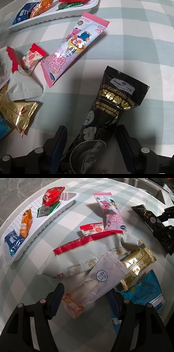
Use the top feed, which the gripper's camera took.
Is the gap between the camera and the pink cartoon packet at column 74, row 49 smaller than 0.092 meters?
a: No b: Yes
Answer: a
Where along the depth axis is the surface at column 12, row 92, counting from the camera?
a: 0.025 meters b: 0.131 meters c: 0.076 meters d: 0.044 meters
Answer: b
I need to know which is nearer the camera, the surface at column 115, row 0 or the surface at column 90, row 172.
a: the surface at column 115, row 0 b: the surface at column 90, row 172
Answer: b
Need depth of the long black snack packet at column 113, row 103 from the camera.
a: 0.108 meters b: 0.063 meters
Answer: a
depth from camera for the surface at column 128, row 123
a: 0.120 meters b: 0.073 meters c: 0.044 meters
Answer: a
Guess how far the surface at column 47, row 104 is from the lens.
a: 0.152 meters b: 0.330 meters
Answer: a
